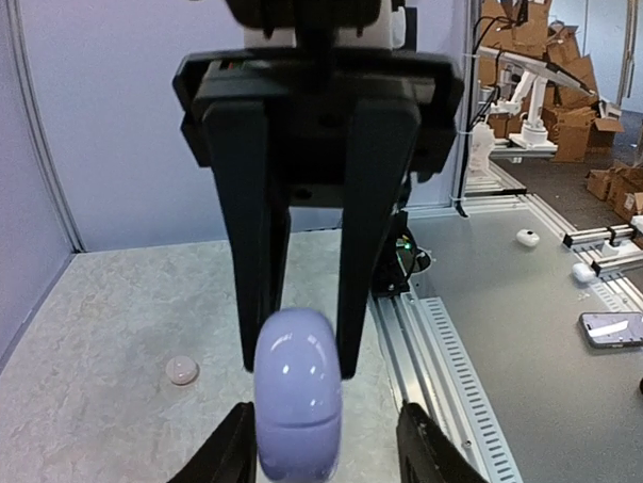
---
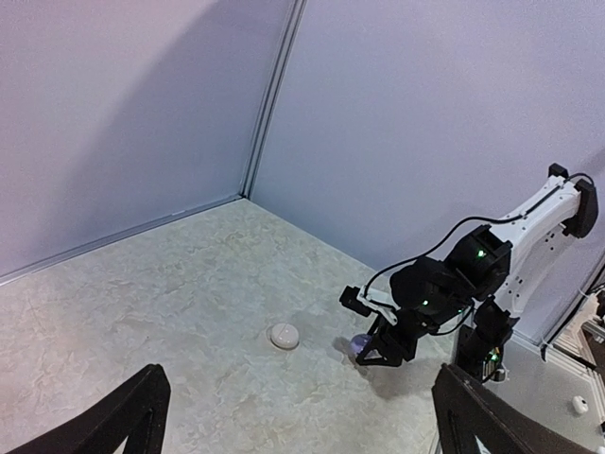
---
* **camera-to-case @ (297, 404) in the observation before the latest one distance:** 7.0 centimetres
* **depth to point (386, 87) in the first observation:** 10.1 centimetres
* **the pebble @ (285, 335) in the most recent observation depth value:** 51.5 centimetres
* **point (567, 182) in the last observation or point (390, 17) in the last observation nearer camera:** point (567, 182) in the last observation
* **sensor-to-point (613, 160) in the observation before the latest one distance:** 310.8 centimetres
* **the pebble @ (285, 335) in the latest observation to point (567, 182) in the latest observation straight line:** 53.6 centimetres
